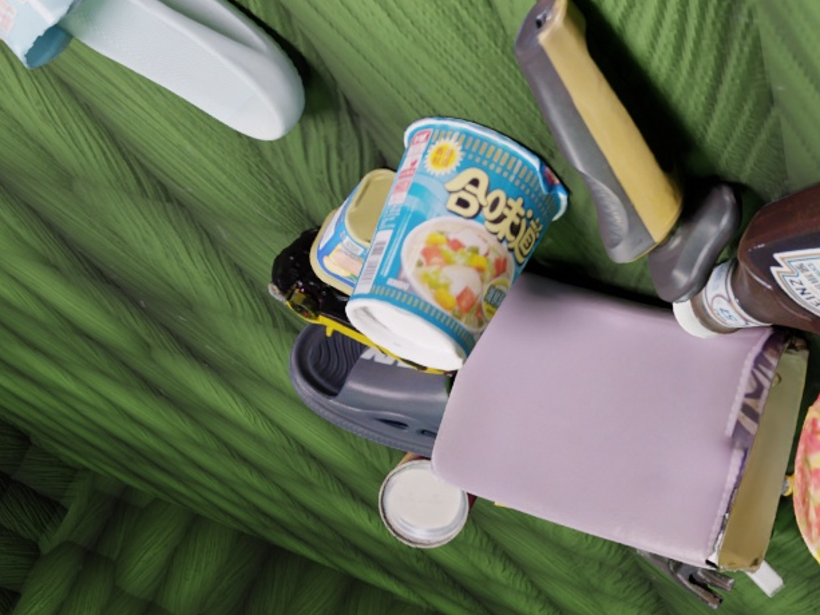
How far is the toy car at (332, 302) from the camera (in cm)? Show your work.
Edges: (304, 230), (440, 373)
Real span ≈ 13.6 cm
Apparent span = √((440 − 304)² + (373 − 230)²) = 197 px
Focal length ≈ 1230 px
Depth = focal length × real span / apparent span = 1230 × 13.6 / 197 = 84.9 cm
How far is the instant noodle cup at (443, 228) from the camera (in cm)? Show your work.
Edges: (499, 131), (419, 365)
Real span ≈ 13.3 cm
Apparent span = √((499 − 419)² + (365 − 131)²) = 247 px
Depth = focal length × real span / apparent span = 1230 × 13.3 / 247 = 66.2 cm
